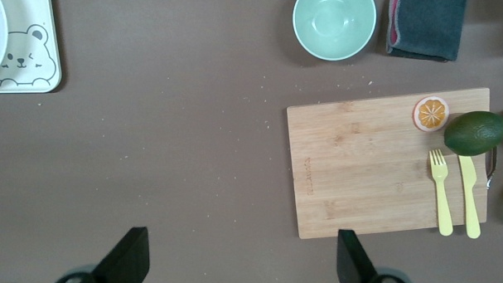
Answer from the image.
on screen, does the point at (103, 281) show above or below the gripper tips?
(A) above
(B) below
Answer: (B)
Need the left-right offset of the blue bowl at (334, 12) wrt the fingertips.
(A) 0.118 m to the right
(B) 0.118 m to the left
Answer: (A)
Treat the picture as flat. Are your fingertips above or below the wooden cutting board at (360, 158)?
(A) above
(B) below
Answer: (B)
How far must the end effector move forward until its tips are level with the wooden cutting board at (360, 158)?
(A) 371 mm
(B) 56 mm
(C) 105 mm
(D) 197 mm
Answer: (A)
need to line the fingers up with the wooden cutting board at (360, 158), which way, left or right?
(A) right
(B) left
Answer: (A)
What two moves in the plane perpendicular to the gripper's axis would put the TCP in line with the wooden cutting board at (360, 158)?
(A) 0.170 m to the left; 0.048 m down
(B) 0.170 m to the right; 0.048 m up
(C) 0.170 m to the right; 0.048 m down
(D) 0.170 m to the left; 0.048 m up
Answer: (C)
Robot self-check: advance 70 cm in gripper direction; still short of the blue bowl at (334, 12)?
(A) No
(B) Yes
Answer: (A)
